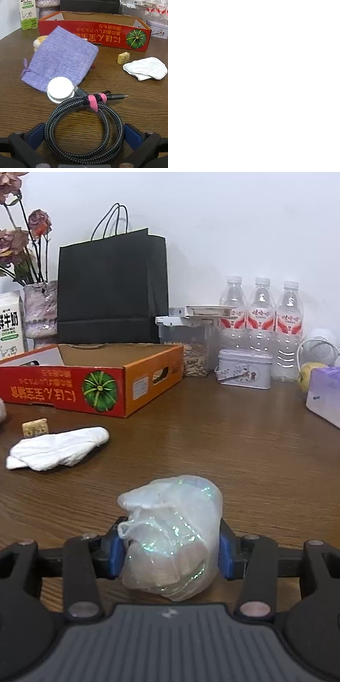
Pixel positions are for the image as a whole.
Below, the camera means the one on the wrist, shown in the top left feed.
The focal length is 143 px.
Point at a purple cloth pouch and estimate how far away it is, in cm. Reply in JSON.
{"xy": [61, 58], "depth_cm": 23.0}
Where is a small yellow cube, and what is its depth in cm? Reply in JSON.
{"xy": [123, 57], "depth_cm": 29.9}
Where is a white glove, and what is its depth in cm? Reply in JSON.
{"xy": [146, 68], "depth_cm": 27.6}
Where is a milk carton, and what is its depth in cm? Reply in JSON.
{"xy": [27, 6], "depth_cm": 49.8}
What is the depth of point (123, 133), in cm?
13.8
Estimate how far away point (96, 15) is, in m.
0.533
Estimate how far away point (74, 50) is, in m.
0.247
